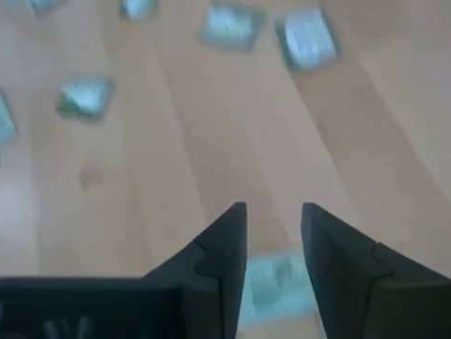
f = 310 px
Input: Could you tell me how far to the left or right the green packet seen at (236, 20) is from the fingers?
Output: 0.018 metres to the left
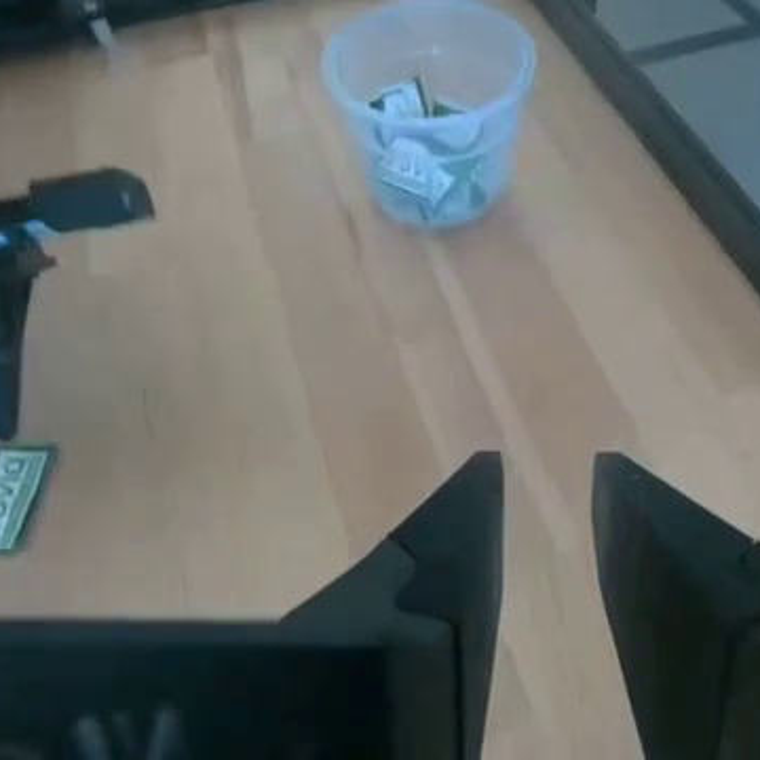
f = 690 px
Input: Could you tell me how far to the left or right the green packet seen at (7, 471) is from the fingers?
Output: 0.227 metres to the left
